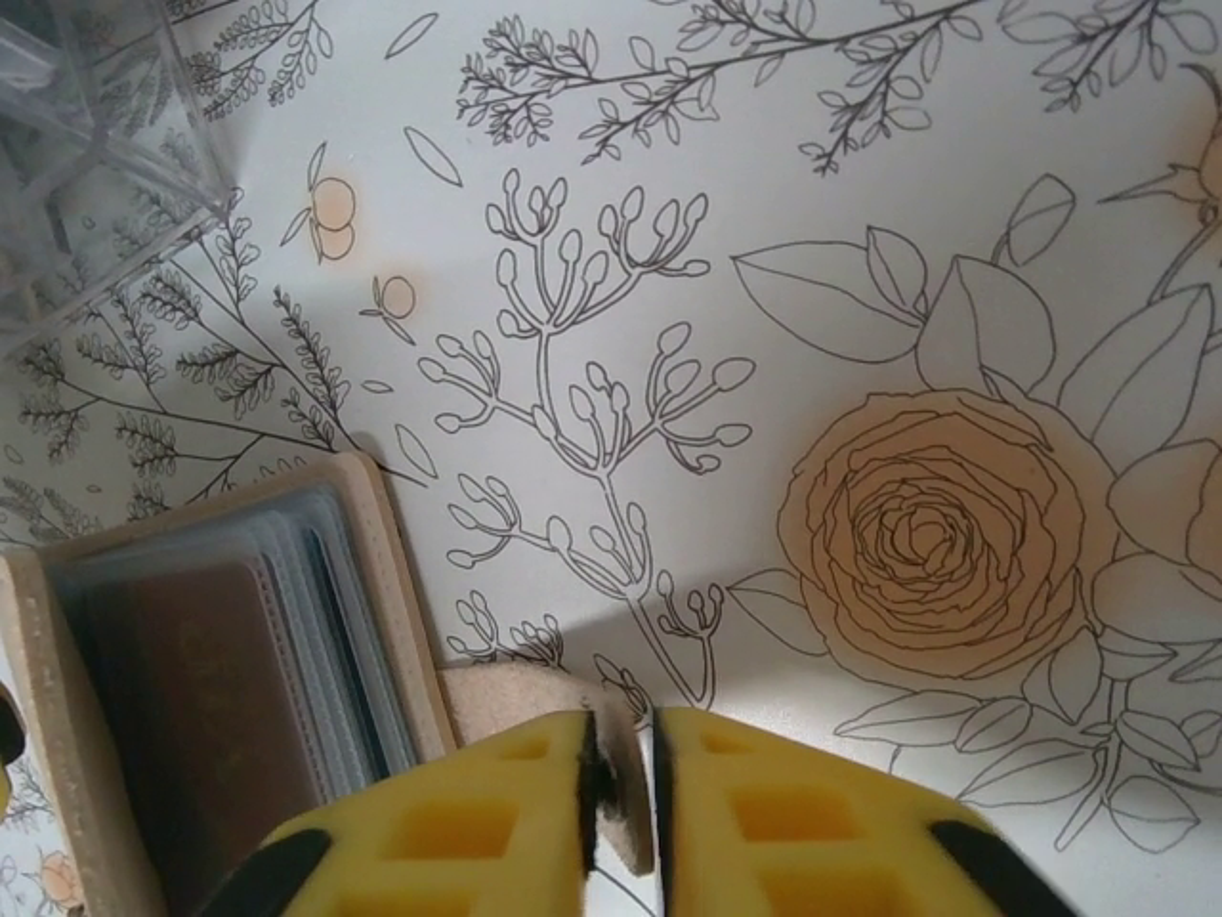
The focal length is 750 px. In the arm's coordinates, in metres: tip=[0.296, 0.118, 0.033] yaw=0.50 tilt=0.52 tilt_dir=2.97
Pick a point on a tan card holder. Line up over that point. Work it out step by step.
Tan card holder: at (69, 736)
Where the gripper would land: (684, 675)
Offset right in the picture ≈ -0.079 m
Offset up in the picture ≈ -0.006 m
Picture right, in the arm's axes = (cos(yaw), sin(yaw)) = (cos(0.50), sin(0.50)) = (0.878, 0.479)
Picture up, in the arm's axes = (-sin(yaw), cos(yaw)) = (-0.479, 0.878)
Move = offset right × picture right + offset up × picture up = -0.079 × (0.878, 0.479) + (-0.006) × (-0.479, 0.878) = (-0.066, -0.043) m
New position = tip + move = (0.296, 0.118) + (-0.066, -0.043) = (0.230, 0.075) m
Length of the move = √((-0.066)² + (-0.043)²) = 0.079 m
Already lined up (within 0.02 m)? 0.079 ≥ 0.02, so no
